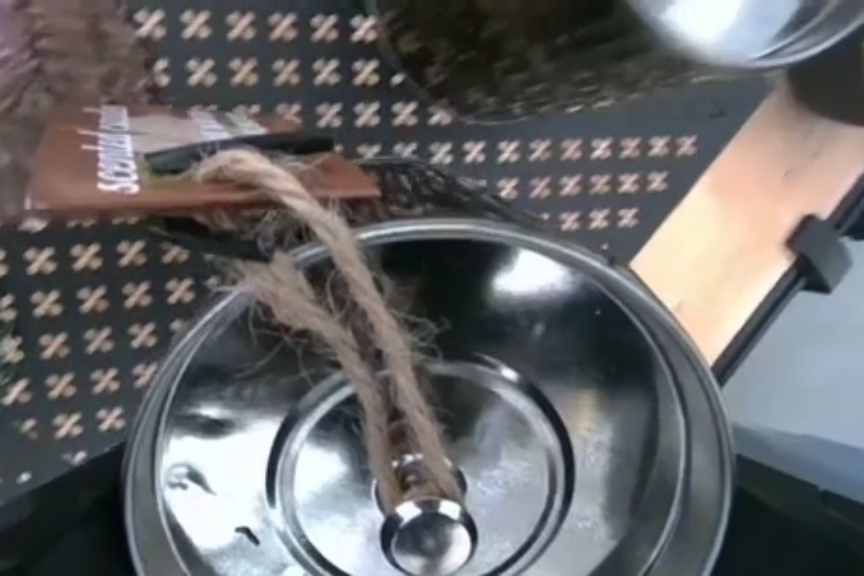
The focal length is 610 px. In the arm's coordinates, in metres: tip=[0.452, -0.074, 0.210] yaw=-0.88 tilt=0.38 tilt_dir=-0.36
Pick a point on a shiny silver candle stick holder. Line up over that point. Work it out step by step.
Shiny silver candle stick holder: pixel (429, 541)
Spot straight below the gripper: (412, 448)
Gap right in the image ≈ -0.013 m, ignoring height (the point only appears right of the landing spot because of the viewpoint)
Gap up in the image ≈ 0.002 m
Image right, in the arm's axes = (cos(yaw), sin(yaw)) = (cos(-0.88), sin(-0.88)) = (0.637, -0.771)
Image up, in the arm's axes = (-sin(yaw), cos(yaw)) = (0.771, 0.637)
Move = gap right × image right + gap up × image up = -0.013 × (0.637, -0.771) + 0.002 × (0.771, 0.637) = (-0.007, 0.011) m
Goal = tip + move = (0.452, -0.074) + (-0.007, 0.011) = (0.445, -0.063) m
Length of the move = √((-0.007)² + 0.011²) = 0.013 m
Lined up before moving (within 0.02 m)? 0.013 < 0.02, so yes
